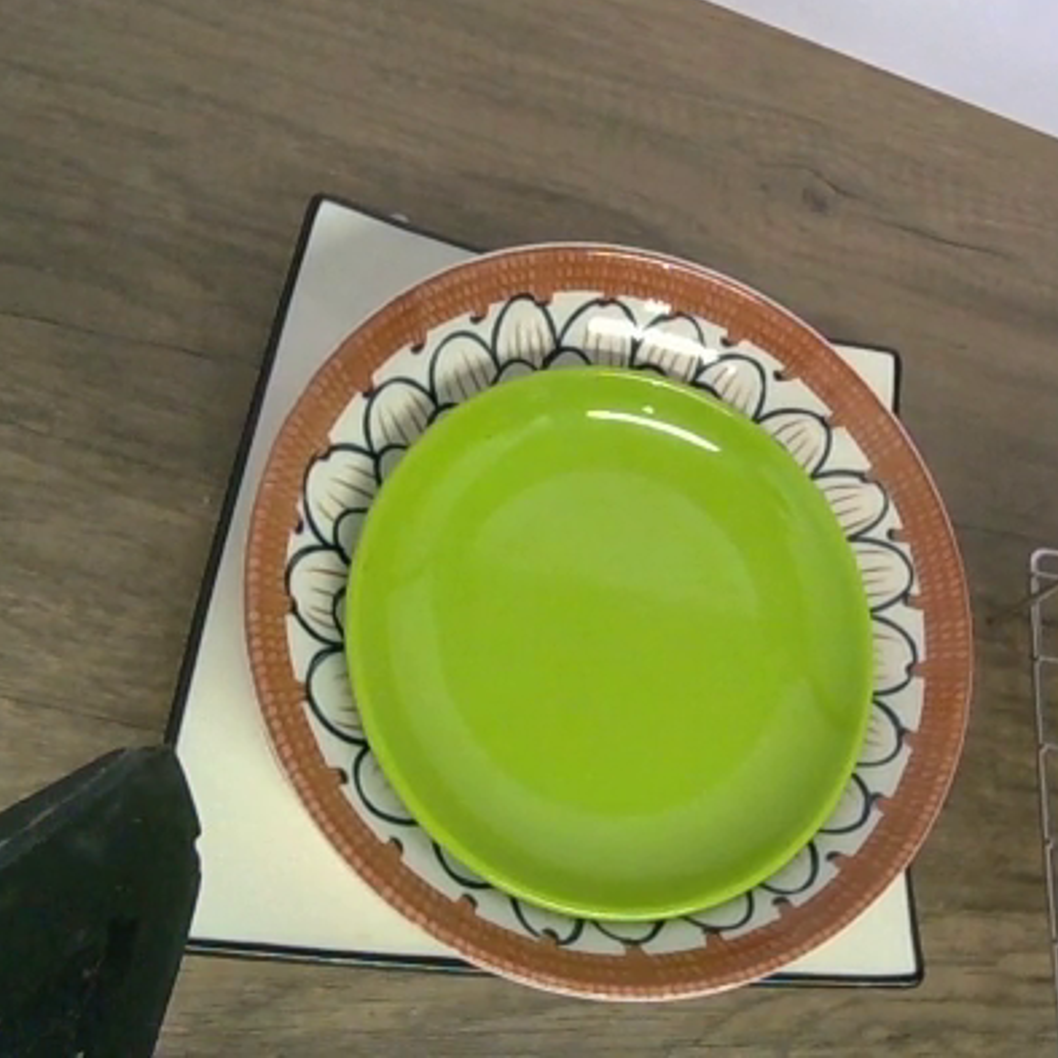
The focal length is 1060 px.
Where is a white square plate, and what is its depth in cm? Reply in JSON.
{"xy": [256, 844], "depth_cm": 25.3}
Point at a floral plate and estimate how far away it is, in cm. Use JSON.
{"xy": [613, 315], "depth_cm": 33.0}
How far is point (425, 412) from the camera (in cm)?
30.0
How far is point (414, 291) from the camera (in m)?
0.290
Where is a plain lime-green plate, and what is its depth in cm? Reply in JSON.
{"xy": [605, 635], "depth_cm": 29.7}
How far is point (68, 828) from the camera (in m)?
0.076
